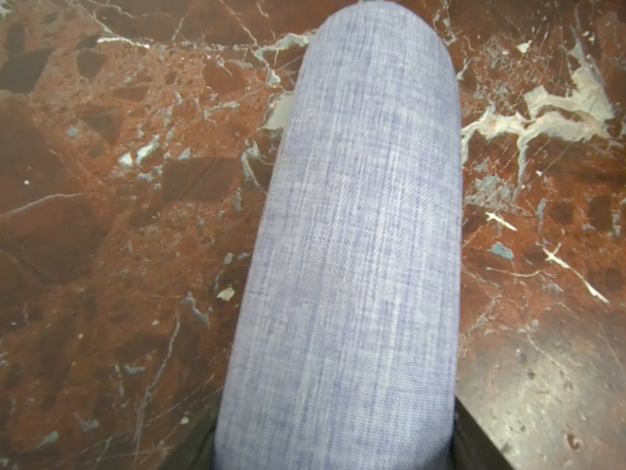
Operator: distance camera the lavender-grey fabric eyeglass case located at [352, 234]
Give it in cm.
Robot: Approx. 7.7 centimeters.
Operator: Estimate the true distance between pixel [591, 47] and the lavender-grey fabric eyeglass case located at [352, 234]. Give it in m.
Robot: Approx. 0.159 meters.
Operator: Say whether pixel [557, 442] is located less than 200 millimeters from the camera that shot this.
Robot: Yes.
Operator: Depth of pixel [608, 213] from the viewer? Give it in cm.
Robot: Approx. 10.8 centimeters.
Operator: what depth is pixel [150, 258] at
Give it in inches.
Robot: Approx. 4.8 inches.
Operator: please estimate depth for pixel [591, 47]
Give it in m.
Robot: Approx. 0.131 meters.
